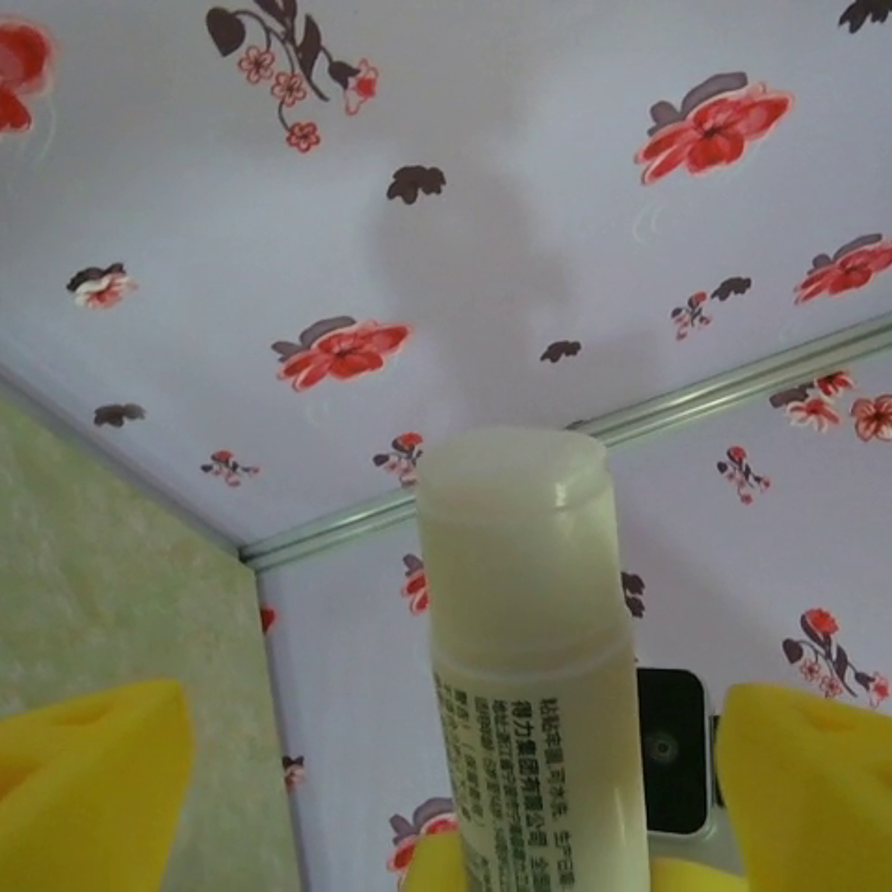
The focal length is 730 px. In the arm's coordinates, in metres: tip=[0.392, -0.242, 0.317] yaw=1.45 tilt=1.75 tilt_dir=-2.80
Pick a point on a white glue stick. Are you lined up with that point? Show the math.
White glue stick: at (530, 623)
Going straight down, the gripper lands at: (446, 676)
Gap right in the image ~ -0.007 m, ignoring height (the point only appears right of the landing spot because of the viewpoint)
Gap up in the image ~ -0.012 m, ignoring height (the point only appears above the landing spot because of the viewpoint)
Image right, in the arm's axes = (cos(yaw), sin(yaw)) = (cos(1.45), sin(1.45)) = (0.121, 0.993)
Image up, in the arm's axes = (-sin(yaw), cos(yaw)) = (-0.993, 0.121)
Move = gap right * image right + gap up * image up = -0.007 * (0.121, 0.993) + (-0.012) * (-0.993, 0.121) = (0.011, -0.008) m
Target = tip + move = (0.392, -0.242) + (0.011, -0.008) = (0.403, -0.250) m
Distance to move = sqrt(0.011**2 + (-0.008)**2) = 0.014 m
Lined up (within 0.02 m)? 0.014 < 0.02, so yes
